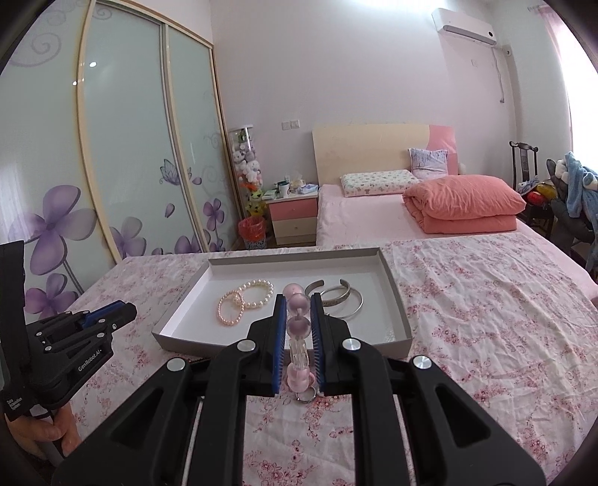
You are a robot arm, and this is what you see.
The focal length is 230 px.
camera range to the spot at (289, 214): 2.06 metres.
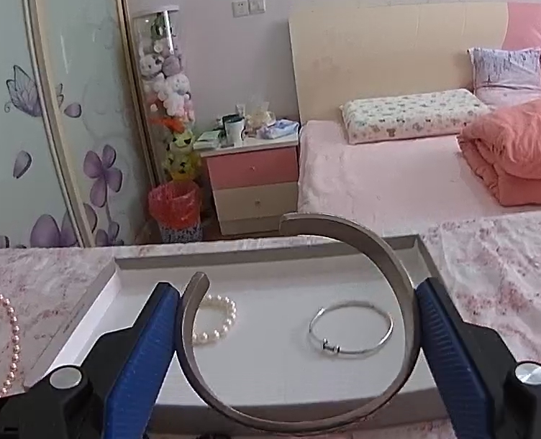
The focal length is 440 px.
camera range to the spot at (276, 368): 0.33 metres.
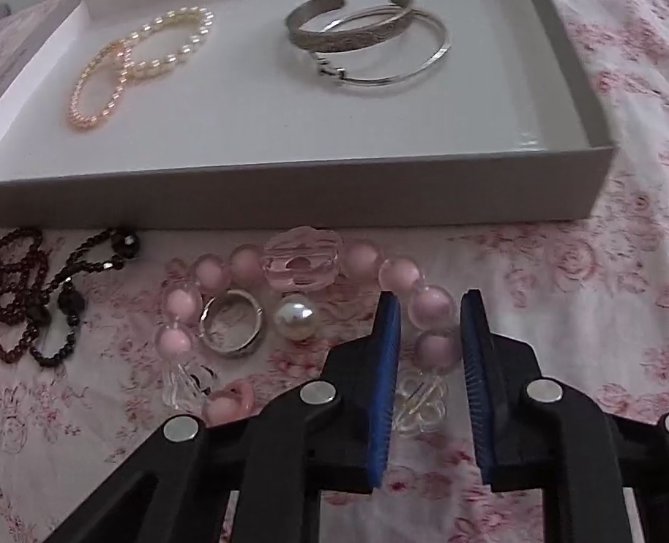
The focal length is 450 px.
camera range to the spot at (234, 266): 0.14 metres.
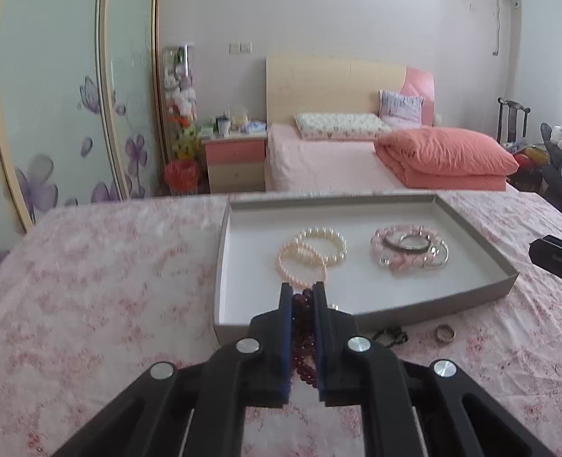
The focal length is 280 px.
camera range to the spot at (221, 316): 0.23 metres.
